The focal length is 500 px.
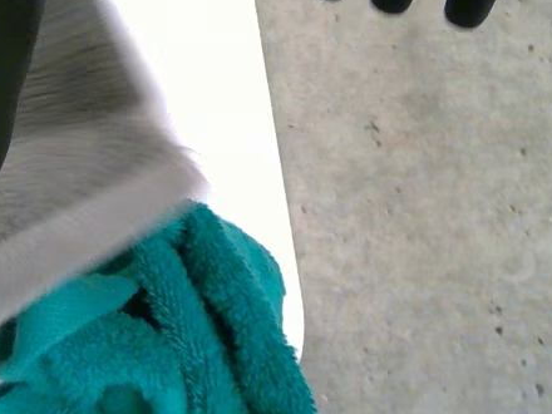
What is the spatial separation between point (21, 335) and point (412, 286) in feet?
1.567

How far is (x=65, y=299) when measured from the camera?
5.93 inches

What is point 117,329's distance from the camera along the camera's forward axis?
6.25 inches

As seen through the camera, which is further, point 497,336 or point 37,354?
point 497,336

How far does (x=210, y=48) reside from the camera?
380mm

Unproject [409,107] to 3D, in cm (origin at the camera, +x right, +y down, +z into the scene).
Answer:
(13.8, -10.3, 51.5)

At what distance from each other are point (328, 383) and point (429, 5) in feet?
1.448

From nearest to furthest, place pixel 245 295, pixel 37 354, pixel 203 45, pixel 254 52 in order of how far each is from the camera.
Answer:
1. pixel 37 354
2. pixel 245 295
3. pixel 203 45
4. pixel 254 52

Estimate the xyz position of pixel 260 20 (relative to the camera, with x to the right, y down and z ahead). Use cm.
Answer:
(-1.7, -20.5, 53.1)

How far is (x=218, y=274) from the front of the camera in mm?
179

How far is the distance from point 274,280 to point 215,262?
0.496 ft

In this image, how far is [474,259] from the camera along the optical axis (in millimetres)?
536

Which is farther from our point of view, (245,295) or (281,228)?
(281,228)

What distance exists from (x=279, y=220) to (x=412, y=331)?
198 mm

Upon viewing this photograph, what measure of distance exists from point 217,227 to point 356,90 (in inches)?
14.92

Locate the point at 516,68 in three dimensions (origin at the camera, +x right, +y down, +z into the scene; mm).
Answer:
(231, -134, 481)

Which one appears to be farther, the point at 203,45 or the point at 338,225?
the point at 338,225

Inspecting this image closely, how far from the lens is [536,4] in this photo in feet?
1.520

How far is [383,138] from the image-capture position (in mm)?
530

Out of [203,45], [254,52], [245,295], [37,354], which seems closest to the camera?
[37,354]

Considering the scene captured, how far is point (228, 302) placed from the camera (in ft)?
0.583

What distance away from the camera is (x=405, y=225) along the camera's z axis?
1.792ft

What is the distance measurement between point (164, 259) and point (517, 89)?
433 mm
